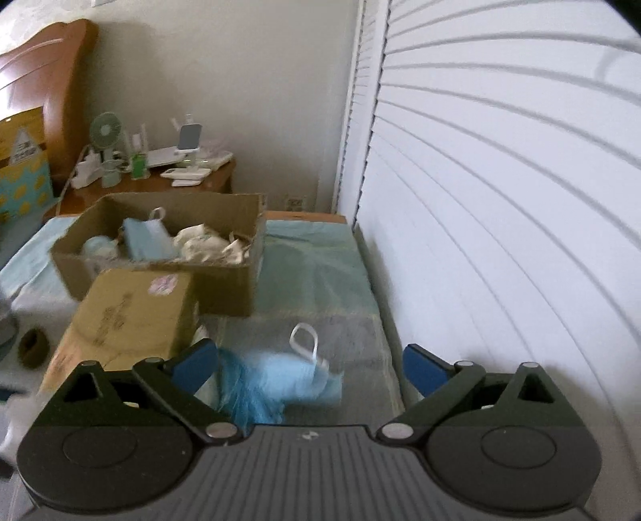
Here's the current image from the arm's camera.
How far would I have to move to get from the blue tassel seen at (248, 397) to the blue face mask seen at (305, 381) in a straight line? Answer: Around 3.7 cm, point to point.
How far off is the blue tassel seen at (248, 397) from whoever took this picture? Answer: It's 17.2 cm away.
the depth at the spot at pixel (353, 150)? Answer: About 71.2 cm.
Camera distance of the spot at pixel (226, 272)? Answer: 24.0 cm, roughly.
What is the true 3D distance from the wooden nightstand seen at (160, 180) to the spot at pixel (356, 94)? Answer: roughly 57.1 cm
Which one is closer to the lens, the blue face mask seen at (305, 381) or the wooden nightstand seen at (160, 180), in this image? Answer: The blue face mask, it seems.
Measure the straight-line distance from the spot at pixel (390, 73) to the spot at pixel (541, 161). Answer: About 30.1 cm apart.
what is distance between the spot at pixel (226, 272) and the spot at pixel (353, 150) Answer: Just about 59.8 cm.
